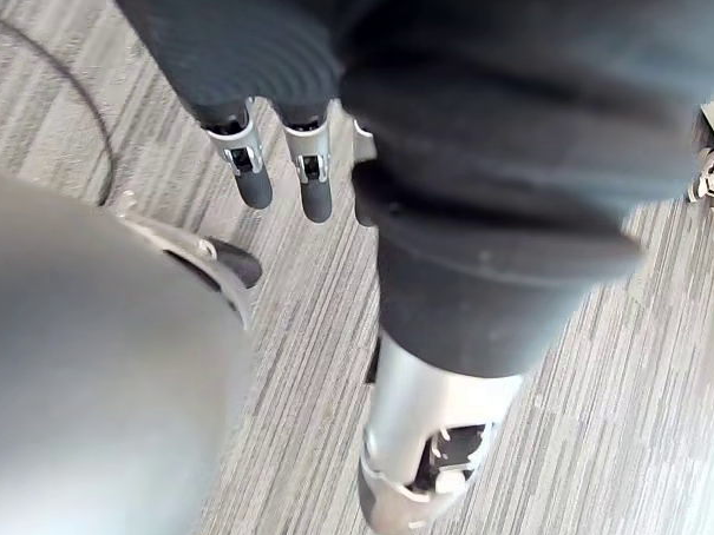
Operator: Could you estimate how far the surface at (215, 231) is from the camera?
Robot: About 562 mm.
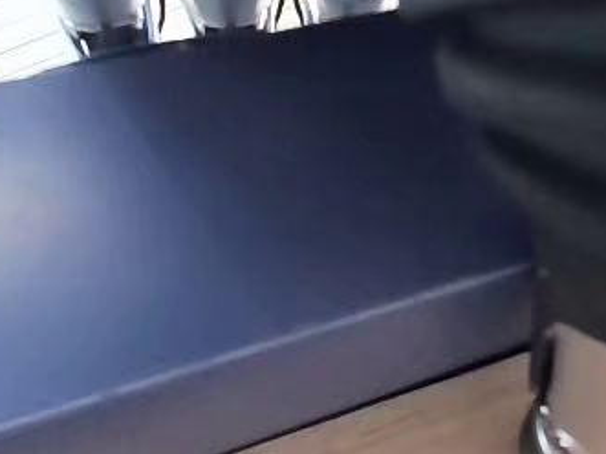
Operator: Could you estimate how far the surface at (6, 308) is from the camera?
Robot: About 80 mm.
